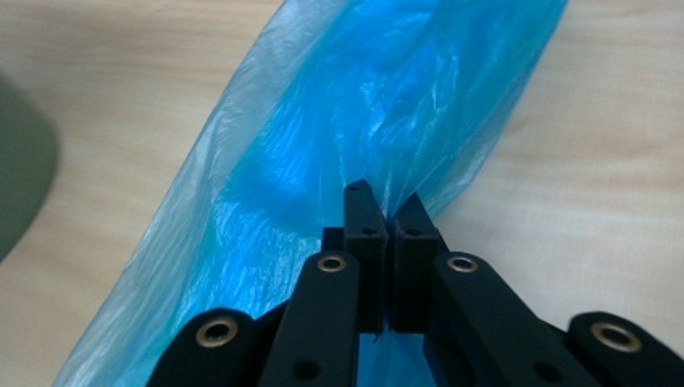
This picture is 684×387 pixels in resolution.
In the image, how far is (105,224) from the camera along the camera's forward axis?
201mm

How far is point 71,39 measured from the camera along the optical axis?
0.855 ft

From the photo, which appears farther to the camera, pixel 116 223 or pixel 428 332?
pixel 116 223

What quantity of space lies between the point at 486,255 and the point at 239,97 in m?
0.158

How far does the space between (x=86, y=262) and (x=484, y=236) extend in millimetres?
209

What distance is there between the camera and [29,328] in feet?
0.597

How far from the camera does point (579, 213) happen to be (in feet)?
0.483

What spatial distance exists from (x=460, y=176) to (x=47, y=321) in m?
0.223

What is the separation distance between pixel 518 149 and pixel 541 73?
0.050 meters

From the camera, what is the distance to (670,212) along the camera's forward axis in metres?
0.137

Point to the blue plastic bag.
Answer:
(363,121)

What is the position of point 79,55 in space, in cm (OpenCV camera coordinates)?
(-18.7, -9.8, 24.9)

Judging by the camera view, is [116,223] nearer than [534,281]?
No

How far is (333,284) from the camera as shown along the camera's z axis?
6.6 cm

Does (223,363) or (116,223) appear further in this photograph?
(116,223)

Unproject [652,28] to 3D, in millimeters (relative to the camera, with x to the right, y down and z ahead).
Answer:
(168, -89, 188)

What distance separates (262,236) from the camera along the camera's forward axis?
14.3 centimetres

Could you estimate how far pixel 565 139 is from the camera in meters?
0.164
